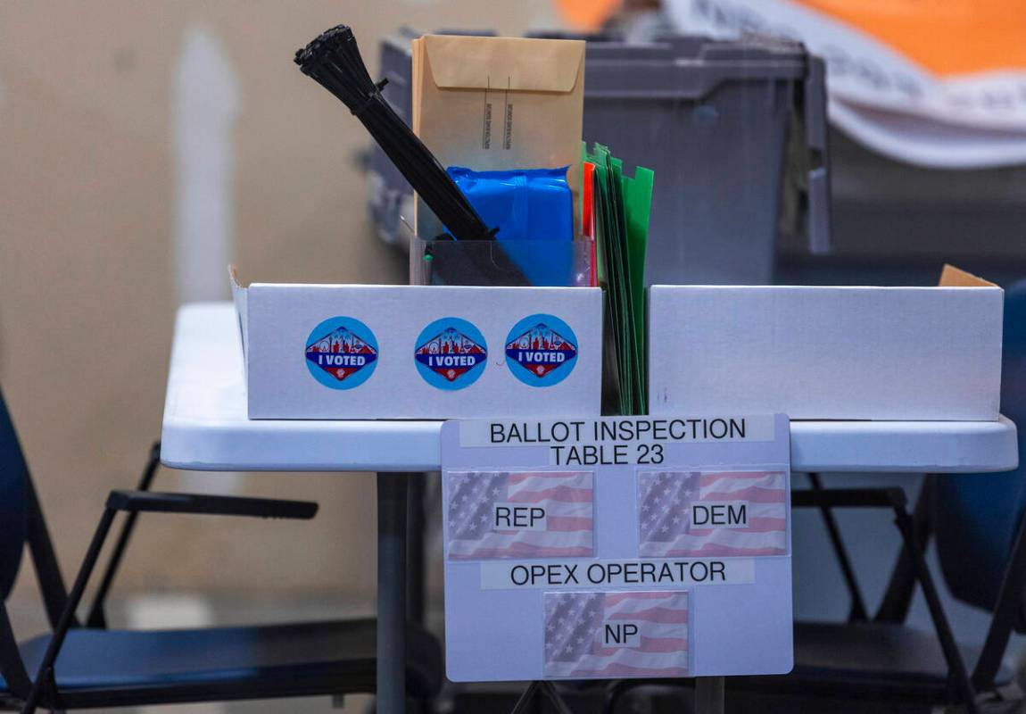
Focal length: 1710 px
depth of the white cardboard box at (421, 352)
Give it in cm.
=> 147.8 cm
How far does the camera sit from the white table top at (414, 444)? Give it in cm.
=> 147.5 cm
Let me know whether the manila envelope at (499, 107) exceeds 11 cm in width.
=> yep
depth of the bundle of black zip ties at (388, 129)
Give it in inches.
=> 58.3 in
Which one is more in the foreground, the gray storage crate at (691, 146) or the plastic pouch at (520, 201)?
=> the plastic pouch
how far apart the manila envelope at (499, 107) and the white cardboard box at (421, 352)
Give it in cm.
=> 27.6 cm
